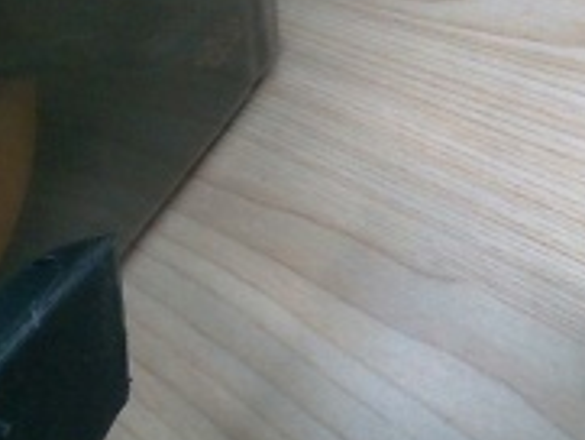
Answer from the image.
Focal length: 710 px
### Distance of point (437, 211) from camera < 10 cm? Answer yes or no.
No

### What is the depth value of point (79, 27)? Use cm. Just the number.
13.1

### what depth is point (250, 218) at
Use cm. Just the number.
17.5

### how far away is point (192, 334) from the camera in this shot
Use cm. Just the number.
15.8

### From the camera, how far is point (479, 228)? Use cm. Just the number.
16.4

